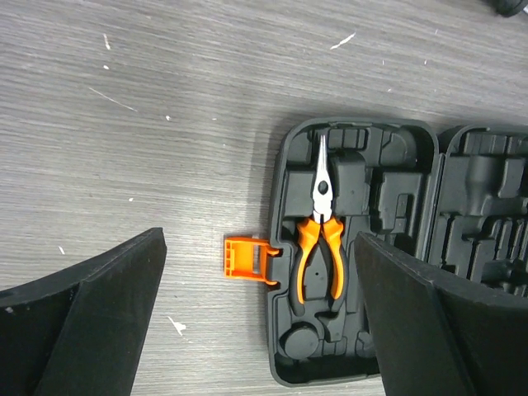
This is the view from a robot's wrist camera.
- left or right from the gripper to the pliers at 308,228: Right
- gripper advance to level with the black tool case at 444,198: 11.7 centimeters
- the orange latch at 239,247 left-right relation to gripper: Left
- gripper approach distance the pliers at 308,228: 7.4 centimeters
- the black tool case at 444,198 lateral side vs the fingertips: Right
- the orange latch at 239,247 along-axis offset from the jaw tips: 6.7 centimeters
